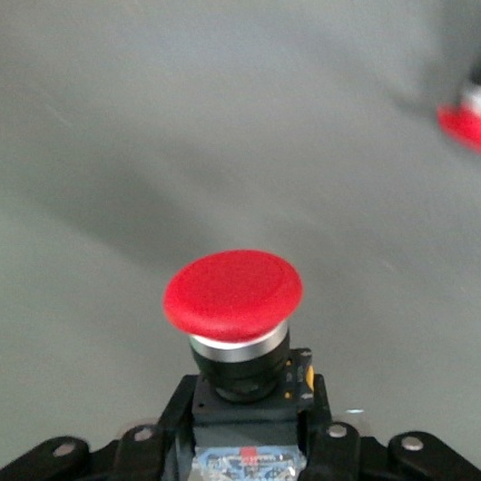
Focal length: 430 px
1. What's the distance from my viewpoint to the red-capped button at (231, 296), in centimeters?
11.9cm.
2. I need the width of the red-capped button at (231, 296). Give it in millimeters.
38mm.
